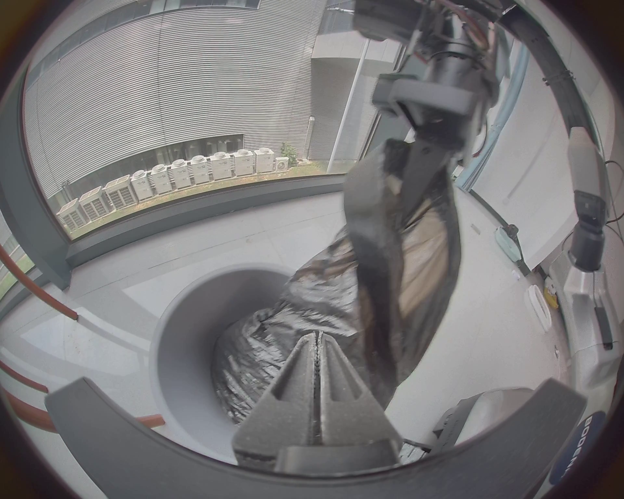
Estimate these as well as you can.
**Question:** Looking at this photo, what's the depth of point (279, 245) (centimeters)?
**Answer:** 55.0 centimeters

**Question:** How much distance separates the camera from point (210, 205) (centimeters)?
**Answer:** 53.0 centimeters

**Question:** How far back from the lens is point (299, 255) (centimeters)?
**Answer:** 54.5 centimeters

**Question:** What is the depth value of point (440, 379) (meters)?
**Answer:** 0.350 meters

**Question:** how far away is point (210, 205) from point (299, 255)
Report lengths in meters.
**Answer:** 0.360 meters

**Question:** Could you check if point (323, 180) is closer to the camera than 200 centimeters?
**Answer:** yes

